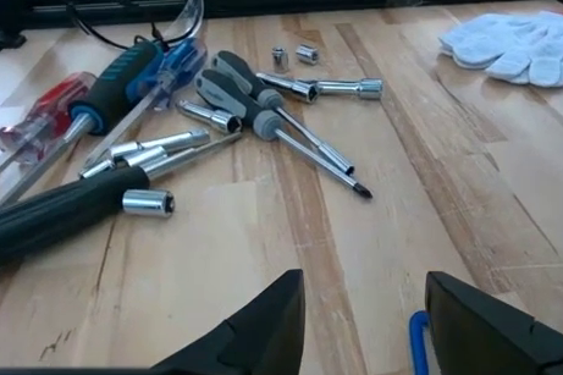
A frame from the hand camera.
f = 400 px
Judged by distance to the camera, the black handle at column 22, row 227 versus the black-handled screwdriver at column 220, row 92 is closer.
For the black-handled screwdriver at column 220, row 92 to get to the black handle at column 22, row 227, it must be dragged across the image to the left.
